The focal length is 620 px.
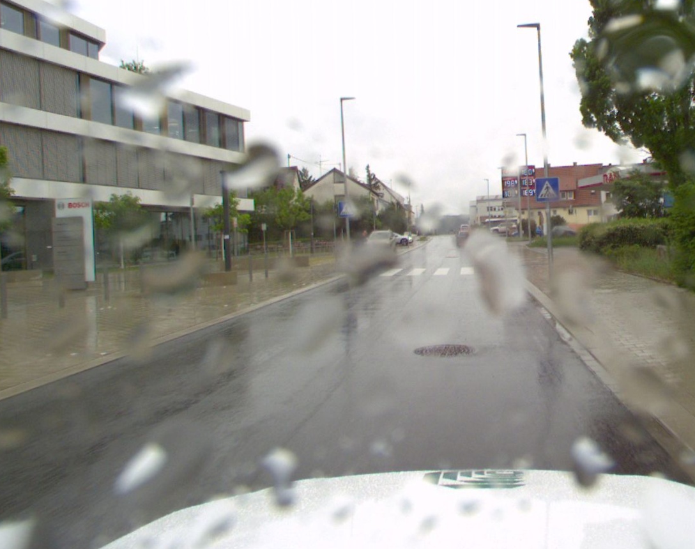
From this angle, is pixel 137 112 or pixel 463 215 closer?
pixel 463 215

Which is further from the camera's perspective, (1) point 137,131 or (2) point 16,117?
(1) point 137,131

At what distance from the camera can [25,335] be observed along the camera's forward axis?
11.5 metres

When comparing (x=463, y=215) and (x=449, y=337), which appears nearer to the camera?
(x=449, y=337)

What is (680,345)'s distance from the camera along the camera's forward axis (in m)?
6.97

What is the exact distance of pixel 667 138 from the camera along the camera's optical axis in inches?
737

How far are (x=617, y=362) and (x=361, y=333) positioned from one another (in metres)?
23.8

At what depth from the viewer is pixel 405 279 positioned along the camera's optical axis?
30.1 m

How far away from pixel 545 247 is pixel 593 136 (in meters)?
25.3

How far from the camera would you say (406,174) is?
2954 centimetres

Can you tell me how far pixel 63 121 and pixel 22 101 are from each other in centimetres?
269

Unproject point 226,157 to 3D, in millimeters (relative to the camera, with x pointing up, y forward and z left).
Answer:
(10368, 57475, 10044)

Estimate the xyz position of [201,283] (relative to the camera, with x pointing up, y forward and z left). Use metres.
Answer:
(-0.22, 21.12, 4.37)

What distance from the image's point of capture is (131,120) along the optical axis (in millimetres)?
48594

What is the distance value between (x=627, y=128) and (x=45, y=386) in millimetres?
20031

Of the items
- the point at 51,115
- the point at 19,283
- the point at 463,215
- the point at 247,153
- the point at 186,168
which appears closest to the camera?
the point at 463,215

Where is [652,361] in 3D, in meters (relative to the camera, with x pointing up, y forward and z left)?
(-0.97, 6.45, -3.42)

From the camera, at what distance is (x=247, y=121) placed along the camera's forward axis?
199 ft

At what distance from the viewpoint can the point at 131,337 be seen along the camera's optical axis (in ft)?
34.7

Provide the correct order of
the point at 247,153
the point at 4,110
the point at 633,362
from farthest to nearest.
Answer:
the point at 247,153, the point at 4,110, the point at 633,362

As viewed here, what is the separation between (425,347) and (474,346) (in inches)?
25.9

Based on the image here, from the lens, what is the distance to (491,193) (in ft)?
62.2

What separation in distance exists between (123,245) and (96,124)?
38.5 feet
